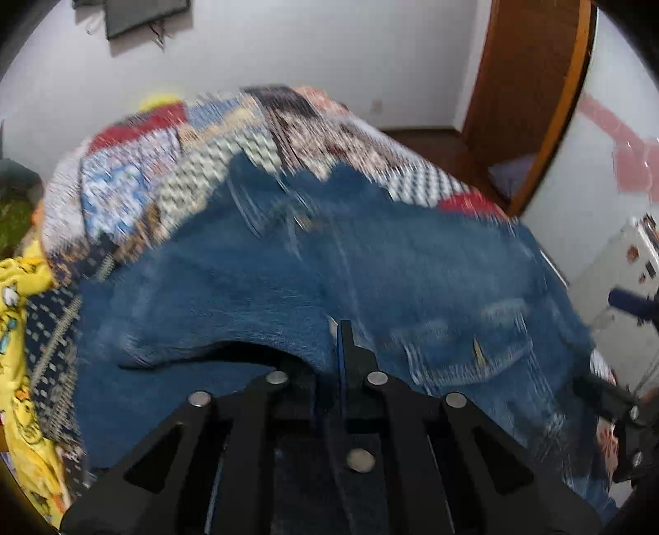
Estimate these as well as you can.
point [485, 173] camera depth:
146.0 centimetres
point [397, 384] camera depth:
7.5 centimetres
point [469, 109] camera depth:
149.6 centimetres
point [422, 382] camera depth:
16.5 centimetres
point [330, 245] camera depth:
22.3 centimetres
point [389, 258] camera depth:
22.7 centimetres
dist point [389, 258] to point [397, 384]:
16.2 centimetres
